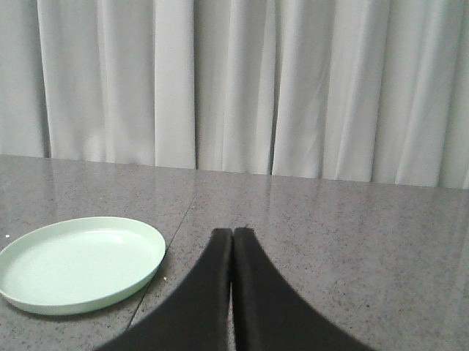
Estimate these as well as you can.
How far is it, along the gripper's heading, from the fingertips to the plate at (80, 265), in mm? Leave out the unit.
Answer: 253
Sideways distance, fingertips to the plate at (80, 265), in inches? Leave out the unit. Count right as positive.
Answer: -6.9
